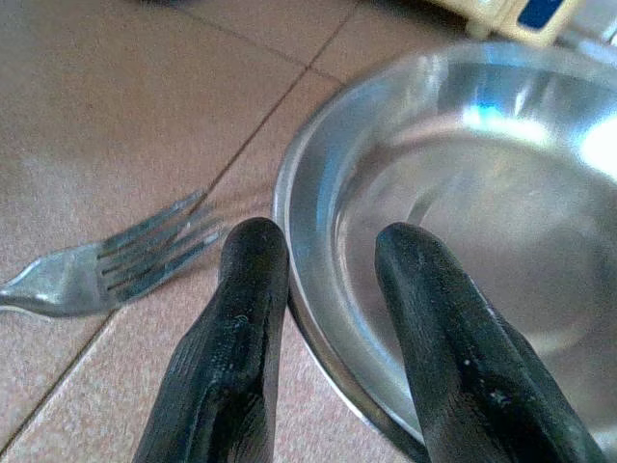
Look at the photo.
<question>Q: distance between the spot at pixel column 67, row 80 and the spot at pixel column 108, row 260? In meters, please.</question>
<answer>0.095</answer>
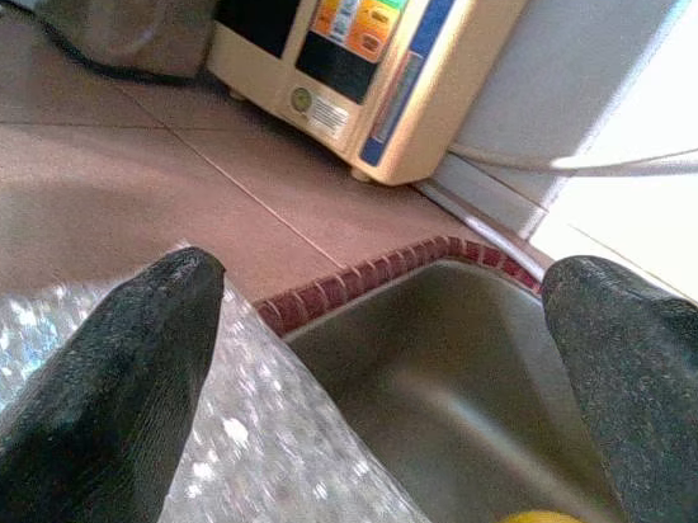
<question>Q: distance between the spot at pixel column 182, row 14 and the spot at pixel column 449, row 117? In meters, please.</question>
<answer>0.231</answer>
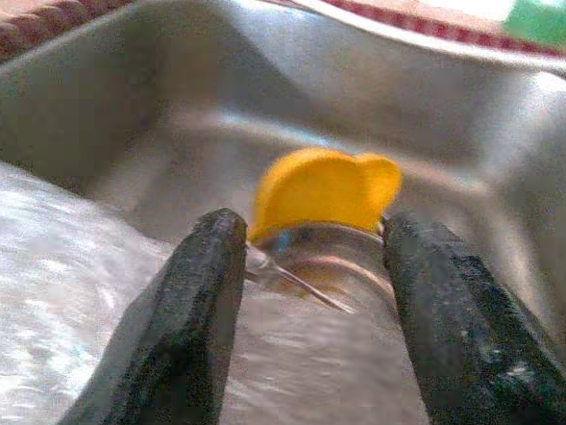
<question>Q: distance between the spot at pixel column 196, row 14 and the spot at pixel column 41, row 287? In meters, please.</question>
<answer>0.336</answer>
